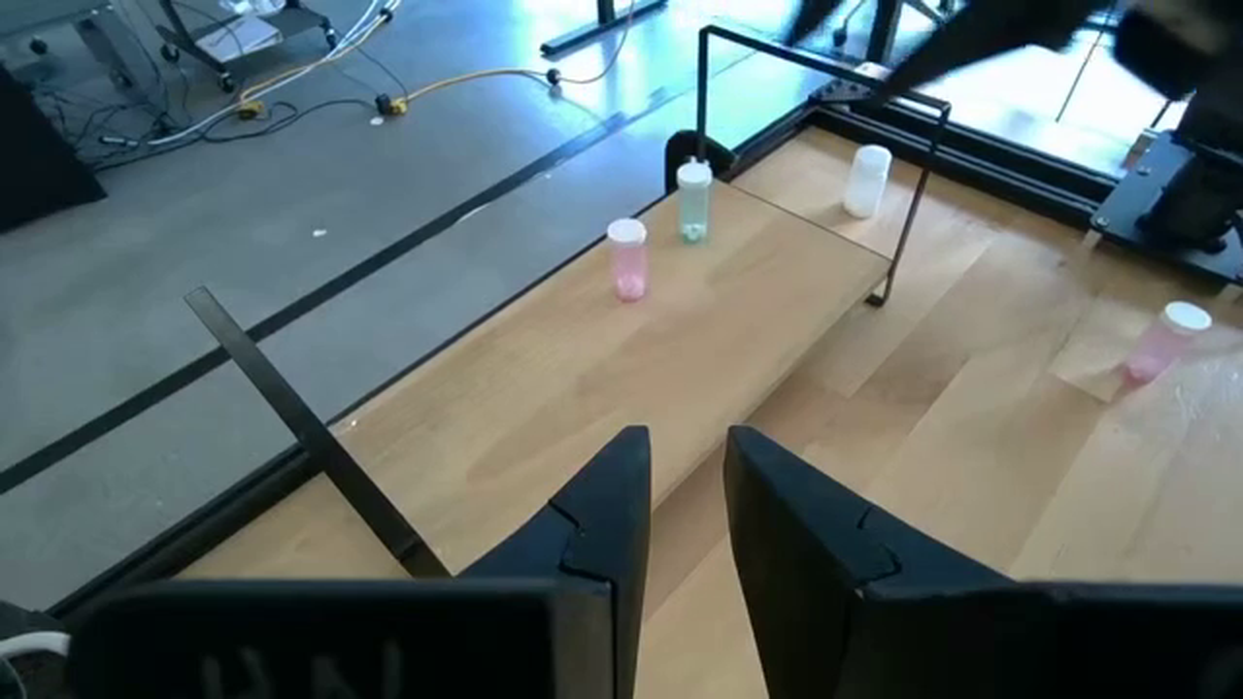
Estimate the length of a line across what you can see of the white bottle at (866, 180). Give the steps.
Real size ~ 6.6 cm
Edge pixels: (858, 215), (876, 146)
Apparent size = sqrt((876 - 858)**2 + (215 - 146)**2) = 71 px
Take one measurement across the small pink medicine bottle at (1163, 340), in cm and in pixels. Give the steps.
Real size ~ 6.8 cm
Edge pixels: (1127, 377), (1197, 307)
Apparent size = sqrt((1197 - 1127)**2 + (377 - 307)**2) = 99 px
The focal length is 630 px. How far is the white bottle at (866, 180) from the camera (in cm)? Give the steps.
Depth = focal length * real size / apparent size = 630 * 6.6 / 71 = 58.6 cm
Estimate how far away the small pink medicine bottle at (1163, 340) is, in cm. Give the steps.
Depth = focal length * real size / apparent size = 630 * 6.8 / 99 = 43.3 cm
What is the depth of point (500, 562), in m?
0.063
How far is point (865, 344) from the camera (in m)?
0.509
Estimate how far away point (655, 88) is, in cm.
269.9
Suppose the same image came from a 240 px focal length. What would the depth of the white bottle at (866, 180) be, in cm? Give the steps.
Depth = focal length * real size / apparent size = 240 * 6.6 / 71 = 22.3 cm
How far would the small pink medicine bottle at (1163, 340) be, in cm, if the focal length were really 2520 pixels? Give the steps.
Depth = focal length * real size / apparent size = 2520 * 6.8 / 99 = 173.1 cm
